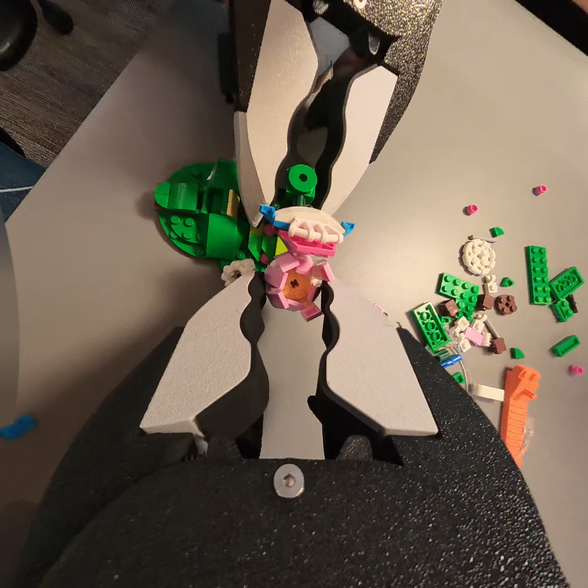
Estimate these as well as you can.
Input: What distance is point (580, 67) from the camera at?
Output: 26.6 cm
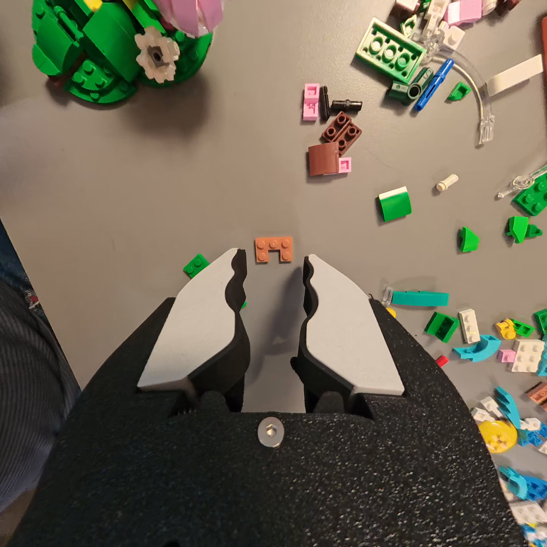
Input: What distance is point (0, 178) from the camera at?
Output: 15.2 cm
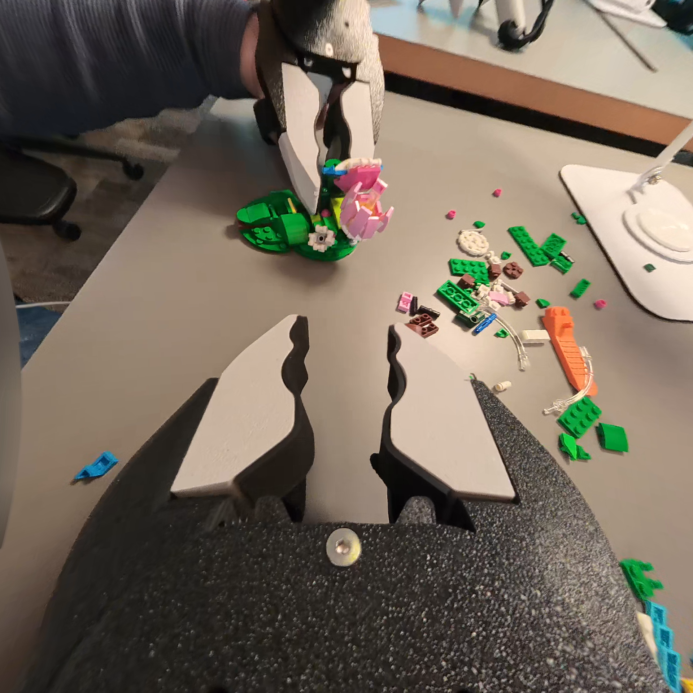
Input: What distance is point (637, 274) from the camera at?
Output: 27.8 cm
